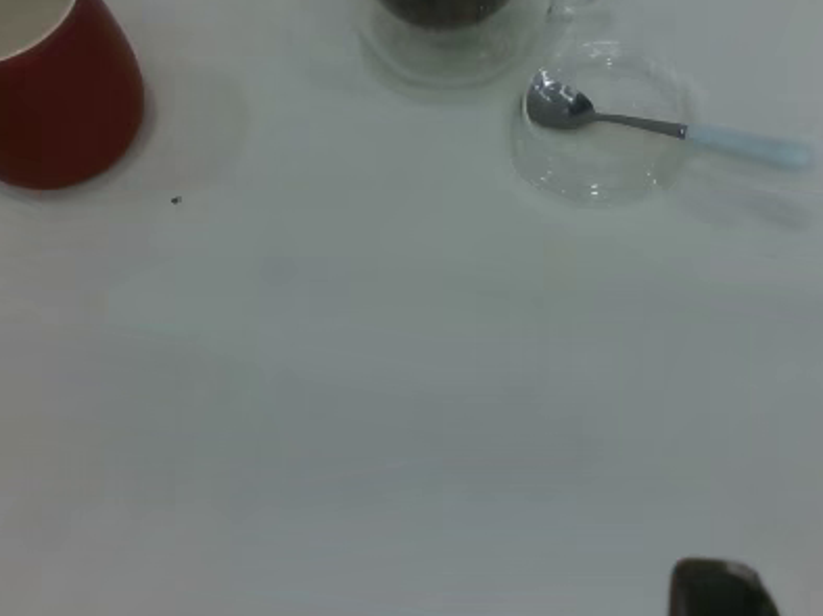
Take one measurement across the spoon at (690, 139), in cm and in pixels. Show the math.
True size ≈ 13.1 cm
Opposite edges: (525, 94), (797, 168)
Size in pixels = √((797 - 525)² + (168 - 94)²) = 282 px
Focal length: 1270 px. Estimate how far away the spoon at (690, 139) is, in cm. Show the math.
Depth = focal length · true size / size in pixels = 1270 · 13.1 / 282 = 59.0 cm
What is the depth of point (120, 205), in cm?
60.3
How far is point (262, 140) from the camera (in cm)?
61.5
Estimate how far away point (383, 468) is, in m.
0.52
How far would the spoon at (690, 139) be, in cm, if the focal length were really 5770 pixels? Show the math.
Depth = focal length · true size / size in pixels = 5770 · 13.1 / 282 = 268.0 cm
